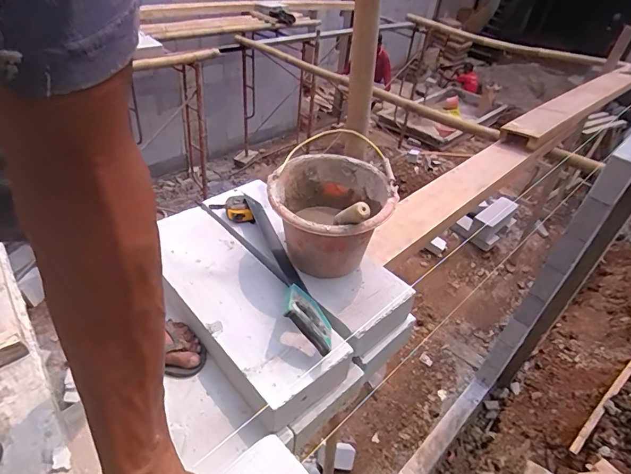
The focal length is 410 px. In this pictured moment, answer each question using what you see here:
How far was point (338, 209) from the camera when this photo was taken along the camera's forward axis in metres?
1.001

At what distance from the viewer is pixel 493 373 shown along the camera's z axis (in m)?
2.270

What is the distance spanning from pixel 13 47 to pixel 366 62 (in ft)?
3.259

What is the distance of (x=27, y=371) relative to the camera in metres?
0.852

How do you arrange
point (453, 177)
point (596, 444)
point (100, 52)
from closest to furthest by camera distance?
point (100, 52) < point (453, 177) < point (596, 444)

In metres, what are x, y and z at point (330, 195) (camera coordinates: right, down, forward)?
(0.037, -0.102, 1.010)

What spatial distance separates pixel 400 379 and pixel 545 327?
3.082ft

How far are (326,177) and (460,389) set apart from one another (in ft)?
7.245

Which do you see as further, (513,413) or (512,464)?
(513,413)

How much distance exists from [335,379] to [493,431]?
202.9 centimetres

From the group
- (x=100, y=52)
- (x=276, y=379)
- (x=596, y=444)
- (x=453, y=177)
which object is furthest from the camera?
(x=596, y=444)

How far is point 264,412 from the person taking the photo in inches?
27.76

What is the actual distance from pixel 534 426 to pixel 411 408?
26.98 inches

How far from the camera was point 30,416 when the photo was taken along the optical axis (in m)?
0.784

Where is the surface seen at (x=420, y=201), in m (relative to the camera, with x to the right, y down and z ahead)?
(0.383, -0.131, 1.505)

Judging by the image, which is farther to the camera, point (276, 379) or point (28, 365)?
point (28, 365)

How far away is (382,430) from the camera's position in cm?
245.8

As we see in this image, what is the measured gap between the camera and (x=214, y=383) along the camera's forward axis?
0.817 meters

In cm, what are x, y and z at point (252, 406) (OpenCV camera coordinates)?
(-12.0, 32.1, 78.1)

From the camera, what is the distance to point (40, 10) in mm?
174

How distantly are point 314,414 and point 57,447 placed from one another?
0.468m

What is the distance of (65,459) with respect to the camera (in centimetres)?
73.2
